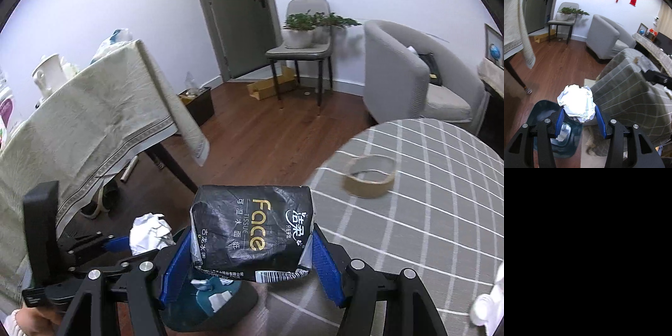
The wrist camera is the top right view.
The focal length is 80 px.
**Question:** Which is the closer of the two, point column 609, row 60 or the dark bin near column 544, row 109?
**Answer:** The dark bin near column 544, row 109

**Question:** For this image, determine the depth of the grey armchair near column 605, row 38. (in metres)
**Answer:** Roughly 0.853 m

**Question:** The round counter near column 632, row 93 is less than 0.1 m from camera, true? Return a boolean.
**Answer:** False

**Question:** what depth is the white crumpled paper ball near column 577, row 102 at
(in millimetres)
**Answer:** Roughly 99 mm

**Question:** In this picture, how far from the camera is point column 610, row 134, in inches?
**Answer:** Roughly 2.5 in

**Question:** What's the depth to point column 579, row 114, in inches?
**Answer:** Roughly 3.6 in

